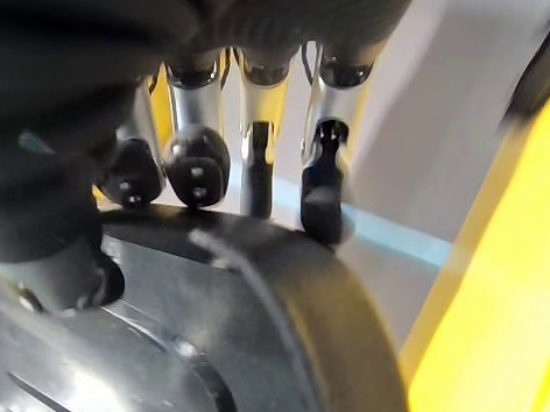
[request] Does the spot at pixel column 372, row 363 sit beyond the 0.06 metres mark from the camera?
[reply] Yes.
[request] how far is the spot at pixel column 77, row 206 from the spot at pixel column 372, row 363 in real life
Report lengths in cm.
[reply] ~7.3 centimetres.
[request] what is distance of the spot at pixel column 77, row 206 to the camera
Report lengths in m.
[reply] ~0.067 metres.
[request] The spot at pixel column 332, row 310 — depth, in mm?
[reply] ~79 millimetres.
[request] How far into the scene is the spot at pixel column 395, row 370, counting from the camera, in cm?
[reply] ~9.0 centimetres.
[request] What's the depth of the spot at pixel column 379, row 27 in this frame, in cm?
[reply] ~7.6 centimetres.
